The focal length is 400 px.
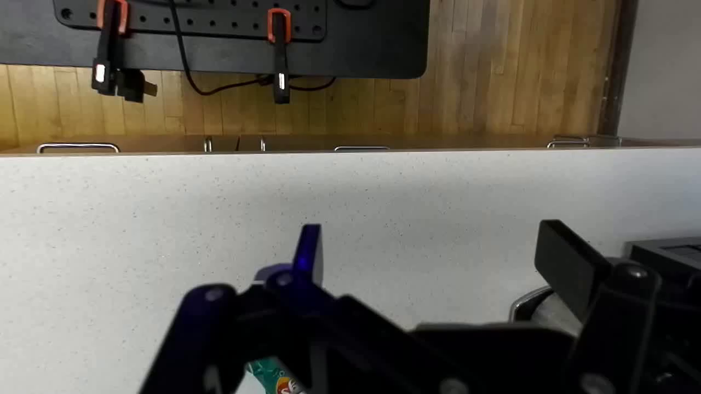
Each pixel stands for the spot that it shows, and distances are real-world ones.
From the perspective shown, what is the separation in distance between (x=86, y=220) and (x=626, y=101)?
1.716 metres

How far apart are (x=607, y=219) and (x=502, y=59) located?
0.921m

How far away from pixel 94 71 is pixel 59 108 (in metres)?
0.935

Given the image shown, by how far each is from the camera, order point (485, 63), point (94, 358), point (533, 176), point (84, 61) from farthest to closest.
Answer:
point (485, 63) → point (533, 176) → point (94, 358) → point (84, 61)

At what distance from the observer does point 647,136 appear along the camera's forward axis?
1408 millimetres

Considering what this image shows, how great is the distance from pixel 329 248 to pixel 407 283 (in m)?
0.142

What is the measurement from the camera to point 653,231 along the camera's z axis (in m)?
0.734

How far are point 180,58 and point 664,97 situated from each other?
1.540 m

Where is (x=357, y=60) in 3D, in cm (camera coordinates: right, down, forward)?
(0.5, -18.2, 52.9)

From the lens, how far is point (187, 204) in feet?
1.706

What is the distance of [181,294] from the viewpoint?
54.4cm

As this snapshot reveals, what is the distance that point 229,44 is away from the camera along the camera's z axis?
0.489 m

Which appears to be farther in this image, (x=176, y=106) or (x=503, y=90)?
(x=503, y=90)

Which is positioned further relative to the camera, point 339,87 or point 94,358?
point 339,87

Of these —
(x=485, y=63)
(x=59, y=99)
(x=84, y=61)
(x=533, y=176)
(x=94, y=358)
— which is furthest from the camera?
(x=485, y=63)

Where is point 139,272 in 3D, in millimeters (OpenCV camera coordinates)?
(-279, 97, 523)

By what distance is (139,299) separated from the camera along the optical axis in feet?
1.741

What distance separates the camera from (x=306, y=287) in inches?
4.44

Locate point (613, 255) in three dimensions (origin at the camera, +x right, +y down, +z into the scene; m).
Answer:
(0.466, 0.103, 0.721)

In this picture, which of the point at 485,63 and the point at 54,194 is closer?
the point at 54,194

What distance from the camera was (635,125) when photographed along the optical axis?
1.455 metres

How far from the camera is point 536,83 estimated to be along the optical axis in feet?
4.889

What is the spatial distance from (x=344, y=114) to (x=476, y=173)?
0.790 metres
